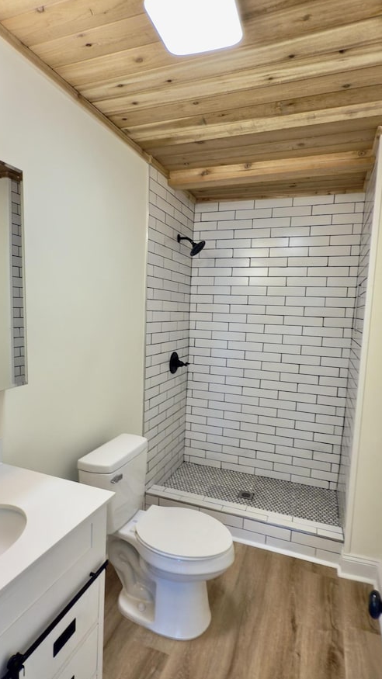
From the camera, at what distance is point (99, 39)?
1.27 m

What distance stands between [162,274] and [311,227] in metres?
1.15

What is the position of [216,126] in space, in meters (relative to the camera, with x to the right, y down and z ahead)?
(0.13, -1.08, 1.81)

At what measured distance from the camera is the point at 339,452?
2.60 m

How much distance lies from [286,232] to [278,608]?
2363mm

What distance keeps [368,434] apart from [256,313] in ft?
4.05

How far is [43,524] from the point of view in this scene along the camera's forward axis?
3.04 ft

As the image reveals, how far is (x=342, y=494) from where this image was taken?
224 centimetres

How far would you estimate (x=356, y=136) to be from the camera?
6.11 feet

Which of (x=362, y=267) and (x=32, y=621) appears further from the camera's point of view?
(x=362, y=267)

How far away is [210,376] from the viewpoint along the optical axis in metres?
2.96

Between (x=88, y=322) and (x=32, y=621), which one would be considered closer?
(x=32, y=621)

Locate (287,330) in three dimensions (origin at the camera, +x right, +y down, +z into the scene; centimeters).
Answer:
(74, -6, 272)

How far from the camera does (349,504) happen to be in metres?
1.93

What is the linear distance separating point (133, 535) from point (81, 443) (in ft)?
1.62

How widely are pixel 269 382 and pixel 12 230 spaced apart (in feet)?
6.92

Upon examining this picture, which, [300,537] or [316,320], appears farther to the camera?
[316,320]

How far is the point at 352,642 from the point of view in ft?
5.10

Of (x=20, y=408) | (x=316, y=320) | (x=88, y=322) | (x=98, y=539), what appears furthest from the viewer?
(x=316, y=320)

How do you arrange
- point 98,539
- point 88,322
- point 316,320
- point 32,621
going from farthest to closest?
point 316,320, point 88,322, point 98,539, point 32,621

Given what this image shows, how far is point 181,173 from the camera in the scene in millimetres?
2411

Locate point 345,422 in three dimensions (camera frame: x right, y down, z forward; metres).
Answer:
(1.06, 0.57, 2.41)

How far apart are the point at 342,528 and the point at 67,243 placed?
7.28 ft
